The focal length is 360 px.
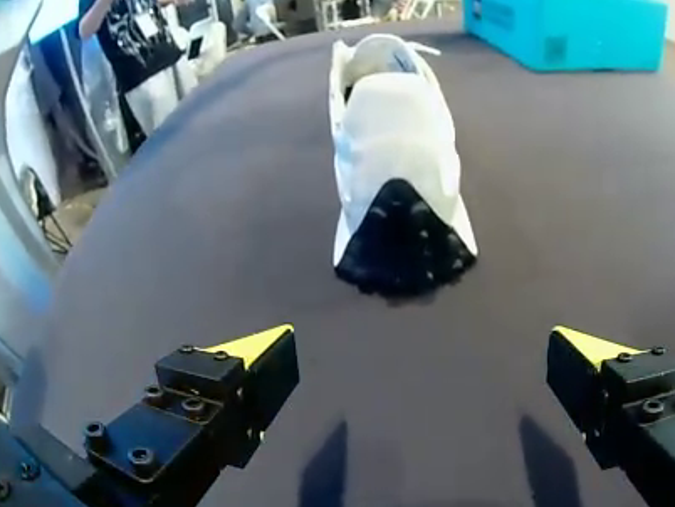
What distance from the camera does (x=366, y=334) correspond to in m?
0.199

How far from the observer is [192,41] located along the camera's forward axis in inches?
115.82

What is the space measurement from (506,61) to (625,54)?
222 millimetres

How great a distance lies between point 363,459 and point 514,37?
1.974 feet

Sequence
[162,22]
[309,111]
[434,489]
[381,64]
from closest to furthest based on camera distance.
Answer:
1. [434,489]
2. [381,64]
3. [309,111]
4. [162,22]

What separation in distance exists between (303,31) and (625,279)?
9.184 ft

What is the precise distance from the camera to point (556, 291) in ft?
0.600

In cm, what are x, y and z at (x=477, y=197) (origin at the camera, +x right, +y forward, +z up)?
(10.8, 25.6, 4.3)

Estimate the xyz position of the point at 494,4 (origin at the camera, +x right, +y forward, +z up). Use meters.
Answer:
(0.260, 0.471, 0.447)

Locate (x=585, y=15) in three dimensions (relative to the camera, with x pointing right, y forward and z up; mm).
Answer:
(351, 338, 352)

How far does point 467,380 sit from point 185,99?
706 mm

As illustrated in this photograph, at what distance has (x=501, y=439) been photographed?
0.138 m

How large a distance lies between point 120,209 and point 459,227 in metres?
0.382

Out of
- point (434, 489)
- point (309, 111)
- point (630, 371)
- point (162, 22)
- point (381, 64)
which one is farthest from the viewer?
point (162, 22)

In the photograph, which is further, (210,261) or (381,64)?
(210,261)

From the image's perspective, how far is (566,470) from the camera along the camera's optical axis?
116 mm

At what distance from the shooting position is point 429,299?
0.205 m

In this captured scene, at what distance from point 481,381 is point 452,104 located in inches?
13.19

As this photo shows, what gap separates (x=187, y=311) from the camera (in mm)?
241

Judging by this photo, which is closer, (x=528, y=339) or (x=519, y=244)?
(x=528, y=339)

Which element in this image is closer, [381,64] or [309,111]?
[381,64]

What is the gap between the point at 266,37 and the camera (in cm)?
256.1

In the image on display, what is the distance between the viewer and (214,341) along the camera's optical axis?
0.714 feet
